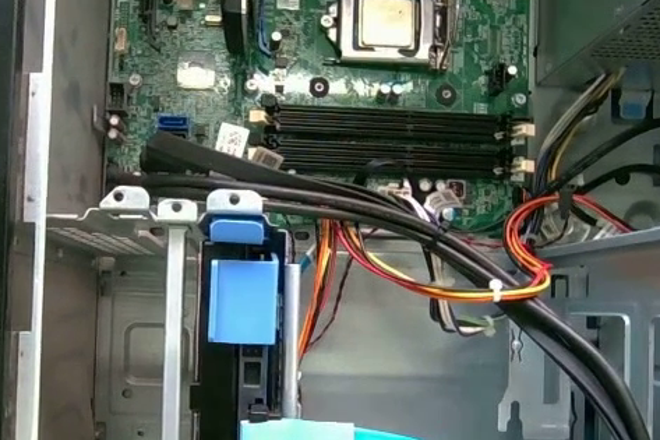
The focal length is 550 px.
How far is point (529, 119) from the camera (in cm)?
31.2
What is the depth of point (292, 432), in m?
0.166
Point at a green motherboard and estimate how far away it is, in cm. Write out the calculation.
Position in the image: (172, 63)
Endpoints: (109, 61), (528, 61)
Span in pixels = 528 - 109 = 419 px
Actual span ≈ 24.6 cm
Depth = focal length × actual span / span in pixels = 550 × 24.6 / 419 = 32.3 cm
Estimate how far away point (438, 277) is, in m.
0.270
